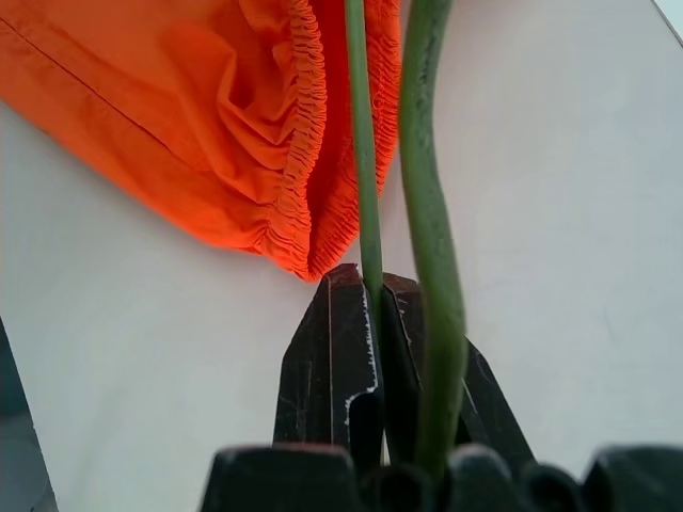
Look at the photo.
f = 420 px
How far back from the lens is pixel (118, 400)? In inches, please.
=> 7.7
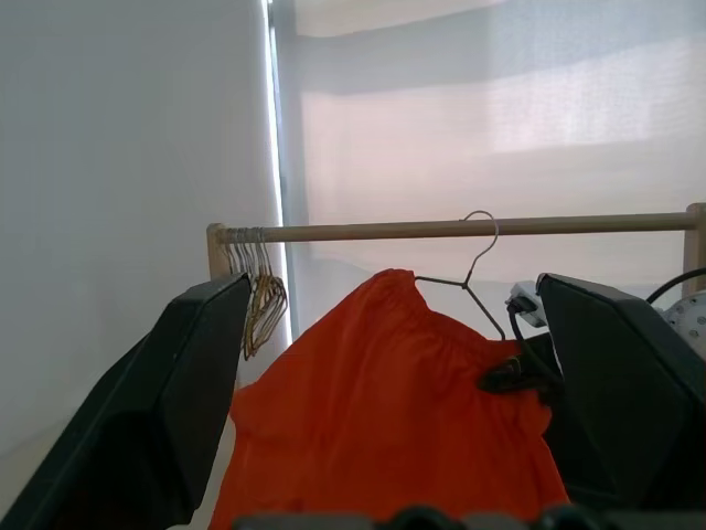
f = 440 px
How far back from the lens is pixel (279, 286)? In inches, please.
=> 35.7
